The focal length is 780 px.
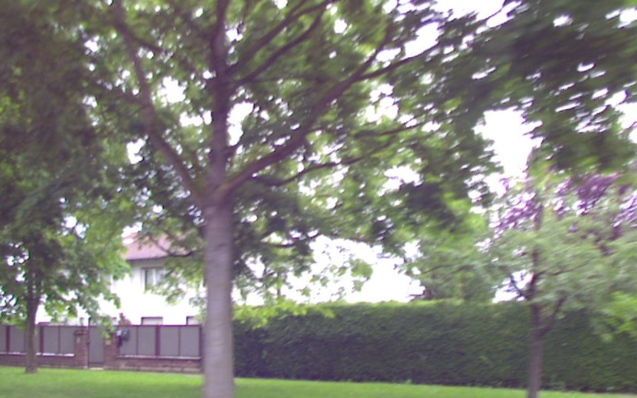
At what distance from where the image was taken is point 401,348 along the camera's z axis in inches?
957

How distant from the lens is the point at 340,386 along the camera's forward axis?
20491 mm

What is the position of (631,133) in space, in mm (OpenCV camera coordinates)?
(3875, -767, 10120)

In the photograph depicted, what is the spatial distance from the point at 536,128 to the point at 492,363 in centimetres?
1337

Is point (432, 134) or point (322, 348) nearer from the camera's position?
point (432, 134)

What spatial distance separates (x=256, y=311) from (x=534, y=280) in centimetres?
886

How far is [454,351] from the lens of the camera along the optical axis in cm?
2344

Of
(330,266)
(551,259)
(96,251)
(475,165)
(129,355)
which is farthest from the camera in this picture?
(129,355)

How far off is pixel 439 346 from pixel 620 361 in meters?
5.14

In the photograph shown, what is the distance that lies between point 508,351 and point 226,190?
14714 millimetres

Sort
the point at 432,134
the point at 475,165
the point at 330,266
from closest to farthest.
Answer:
1. the point at 475,165
2. the point at 432,134
3. the point at 330,266

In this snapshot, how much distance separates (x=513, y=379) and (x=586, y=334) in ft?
7.82

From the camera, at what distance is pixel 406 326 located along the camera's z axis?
80.1 ft

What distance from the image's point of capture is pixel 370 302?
2554cm

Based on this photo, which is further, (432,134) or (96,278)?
(96,278)

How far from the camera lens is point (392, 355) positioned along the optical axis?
24.4m

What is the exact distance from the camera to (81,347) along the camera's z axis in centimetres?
3280

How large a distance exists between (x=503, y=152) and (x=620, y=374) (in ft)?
36.4

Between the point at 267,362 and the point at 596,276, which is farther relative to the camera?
the point at 267,362

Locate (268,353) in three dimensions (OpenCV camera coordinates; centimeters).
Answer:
(-174, 519, 2673)

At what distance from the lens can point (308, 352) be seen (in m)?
26.0

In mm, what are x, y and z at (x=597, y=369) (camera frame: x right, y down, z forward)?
(7561, 4498, 21294)

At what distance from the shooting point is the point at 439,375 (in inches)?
928
